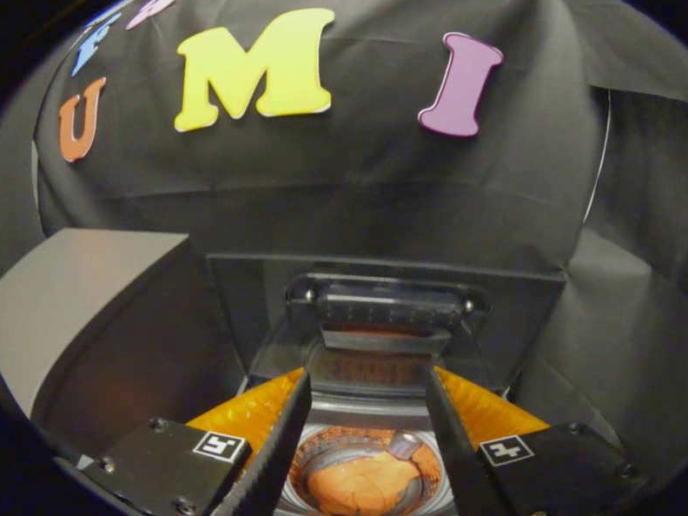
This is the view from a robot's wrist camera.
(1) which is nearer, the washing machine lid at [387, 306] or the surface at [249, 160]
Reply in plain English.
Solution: Comparing the washing machine lid at [387, 306] and the surface at [249, 160], the smaller distance from the camera belongs to the washing machine lid at [387, 306].
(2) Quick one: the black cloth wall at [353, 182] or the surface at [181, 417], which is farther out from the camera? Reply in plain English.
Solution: Out of the surface at [181, 417] and the black cloth wall at [353, 182], the one further from the camera is the black cloth wall at [353, 182].
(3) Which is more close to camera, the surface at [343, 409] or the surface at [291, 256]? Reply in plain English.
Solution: In the comparison between the surface at [343, 409] and the surface at [291, 256], the closer to the camera is the surface at [291, 256].
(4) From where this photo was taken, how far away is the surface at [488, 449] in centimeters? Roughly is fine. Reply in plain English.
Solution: The depth of the surface at [488, 449] is 6 centimetres.
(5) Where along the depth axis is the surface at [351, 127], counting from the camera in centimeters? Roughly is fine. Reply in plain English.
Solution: From where the picture was taken, the surface at [351, 127] is about 49 centimetres away.
